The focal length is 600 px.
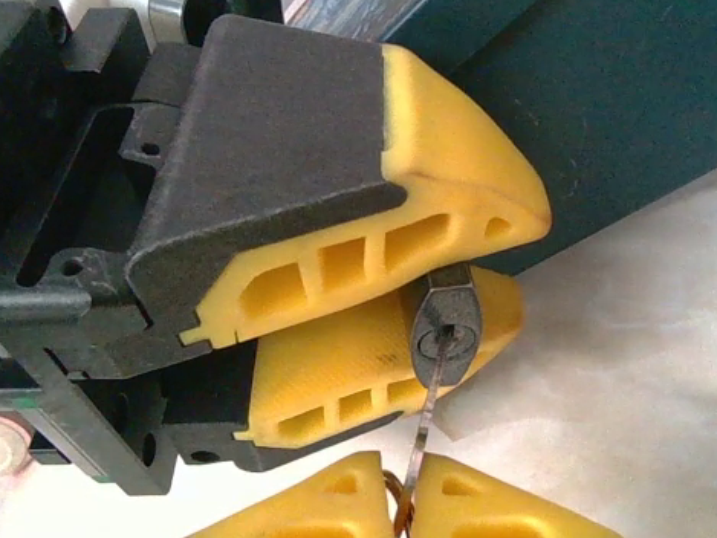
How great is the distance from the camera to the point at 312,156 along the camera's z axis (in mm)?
86

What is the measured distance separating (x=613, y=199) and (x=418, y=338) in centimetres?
6.8

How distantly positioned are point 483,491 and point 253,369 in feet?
0.182

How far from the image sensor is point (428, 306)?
0.344 ft

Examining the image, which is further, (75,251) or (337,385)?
(337,385)

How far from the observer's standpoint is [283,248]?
84 mm

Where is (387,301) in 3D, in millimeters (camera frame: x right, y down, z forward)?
(6, 7, 120)

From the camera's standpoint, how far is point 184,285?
0.083m

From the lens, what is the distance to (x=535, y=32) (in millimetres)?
114

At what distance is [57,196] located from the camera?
9.3cm

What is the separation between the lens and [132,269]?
7.9 cm

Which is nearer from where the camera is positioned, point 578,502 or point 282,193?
point 282,193

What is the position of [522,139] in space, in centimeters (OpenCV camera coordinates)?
(3.7, -2.9, 13.3)

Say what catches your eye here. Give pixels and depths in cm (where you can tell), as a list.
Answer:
- tiny dark grey squarish padlock (445, 323): 10.7 cm
- blue-and-yellow painted rectangular tin (667, 60): 11.6 cm
- thin silvery metal key (422, 436)

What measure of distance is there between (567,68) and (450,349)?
0.203 ft

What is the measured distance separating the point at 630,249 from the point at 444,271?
83 mm

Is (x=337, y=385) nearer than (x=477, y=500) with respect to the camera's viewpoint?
No

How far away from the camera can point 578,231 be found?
0.503 feet
